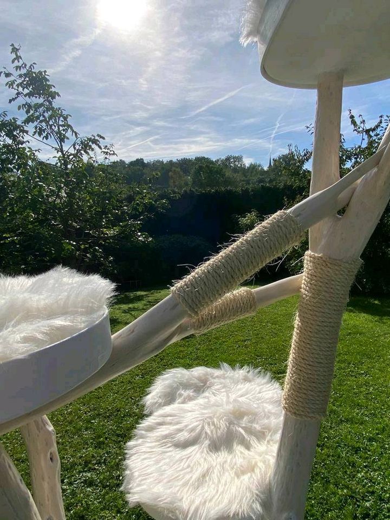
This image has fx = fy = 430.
the sisal rope wrapping @ (317,335) width (centimetres):
9.1
length estimate for the sisal rope wrapping @ (317,335) (centimetres):
33.0
